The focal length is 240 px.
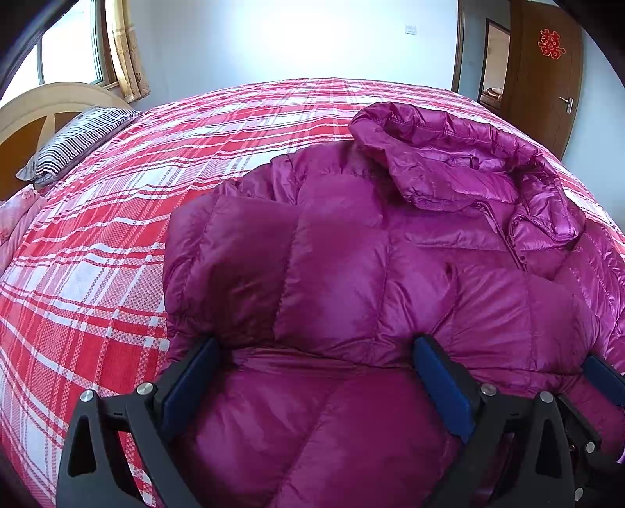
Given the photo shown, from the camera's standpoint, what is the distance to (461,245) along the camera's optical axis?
0.435 feet

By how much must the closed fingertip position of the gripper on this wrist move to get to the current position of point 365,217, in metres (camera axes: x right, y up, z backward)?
(0.030, 0.064, -0.004)

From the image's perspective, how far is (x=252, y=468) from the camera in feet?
0.215

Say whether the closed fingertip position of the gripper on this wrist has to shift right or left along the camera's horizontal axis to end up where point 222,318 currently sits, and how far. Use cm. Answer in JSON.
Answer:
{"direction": "left", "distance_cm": 4.1}

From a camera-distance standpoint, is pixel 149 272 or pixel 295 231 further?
pixel 149 272

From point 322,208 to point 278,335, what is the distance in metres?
0.075

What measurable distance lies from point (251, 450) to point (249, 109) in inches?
22.11

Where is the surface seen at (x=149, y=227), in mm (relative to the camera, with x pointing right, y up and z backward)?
(-156, 38, -185)

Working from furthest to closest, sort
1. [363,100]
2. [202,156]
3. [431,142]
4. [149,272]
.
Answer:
[363,100] → [202,156] → [431,142] → [149,272]

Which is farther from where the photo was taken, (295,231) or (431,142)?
(431,142)

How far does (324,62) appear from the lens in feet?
4.481

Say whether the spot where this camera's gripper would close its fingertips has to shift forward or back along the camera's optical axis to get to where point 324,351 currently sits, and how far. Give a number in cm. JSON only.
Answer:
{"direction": "back", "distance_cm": 3.0}

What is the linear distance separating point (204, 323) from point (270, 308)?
1.29 inches

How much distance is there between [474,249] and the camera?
13.2 cm

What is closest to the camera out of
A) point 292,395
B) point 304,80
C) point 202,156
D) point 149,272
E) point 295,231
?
point 292,395

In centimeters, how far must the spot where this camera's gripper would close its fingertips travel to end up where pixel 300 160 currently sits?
12.1

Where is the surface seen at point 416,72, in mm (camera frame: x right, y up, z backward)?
(858, 1637, -1377)

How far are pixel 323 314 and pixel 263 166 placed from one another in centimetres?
13.2

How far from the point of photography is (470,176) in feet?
0.617

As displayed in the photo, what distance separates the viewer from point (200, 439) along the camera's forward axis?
71mm

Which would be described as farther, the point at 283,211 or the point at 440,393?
the point at 283,211

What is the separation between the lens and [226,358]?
0.104 m

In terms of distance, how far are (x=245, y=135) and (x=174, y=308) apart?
0.299 meters

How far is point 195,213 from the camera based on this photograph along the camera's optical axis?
120 mm

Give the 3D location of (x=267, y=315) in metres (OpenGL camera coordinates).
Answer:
(-0.020, -0.021, -0.103)

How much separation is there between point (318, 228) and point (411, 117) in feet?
0.495

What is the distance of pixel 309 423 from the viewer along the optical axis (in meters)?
0.081
